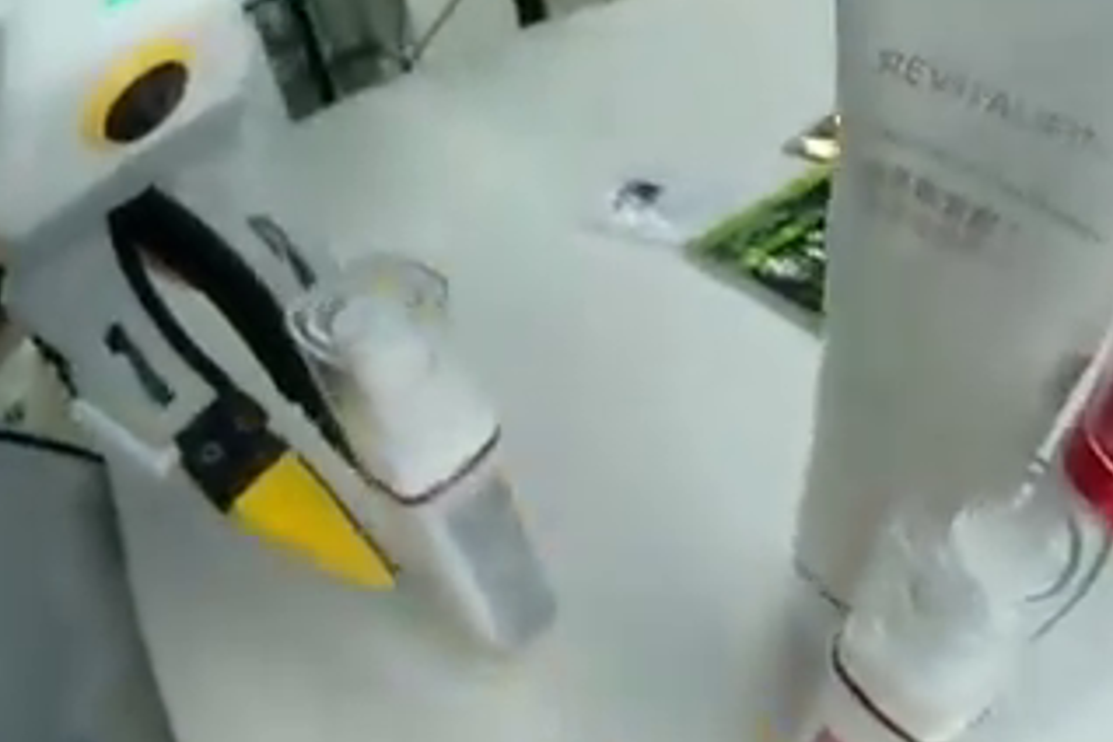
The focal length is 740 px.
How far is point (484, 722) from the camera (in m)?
0.20
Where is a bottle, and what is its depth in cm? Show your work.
Location: (418, 425)
Endpoints: (373, 482), (499, 428)
Size in pixels = sqrt((499 - 373)^2 + (482 - 428)^2) = 137 px
Actual size: about 2.9 cm
Distance = focal length * actual size / size in pixels = 740 * 2.9 / 137 = 15.7 cm
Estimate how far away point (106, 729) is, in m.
0.20
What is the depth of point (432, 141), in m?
0.43
